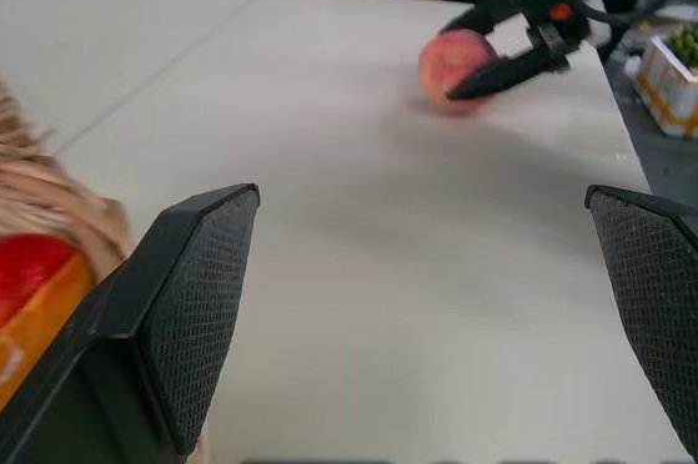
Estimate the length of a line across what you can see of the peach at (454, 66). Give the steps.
Actual size: about 5.9 cm
Endpoints: (444, 109), (463, 31)
Apparent size = sqrt((463 - 444)^2 + (109 - 31)^2) = 80 px
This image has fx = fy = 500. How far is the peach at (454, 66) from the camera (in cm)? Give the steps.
Depth = focal length * actual size / apparent size = 500 * 5.9 / 80 = 36.9 cm
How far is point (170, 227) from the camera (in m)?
0.075
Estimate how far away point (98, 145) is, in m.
0.326
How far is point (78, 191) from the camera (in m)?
0.145
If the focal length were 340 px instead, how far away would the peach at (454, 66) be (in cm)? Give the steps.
Depth = focal length * actual size / apparent size = 340 * 5.9 / 80 = 25.1 cm
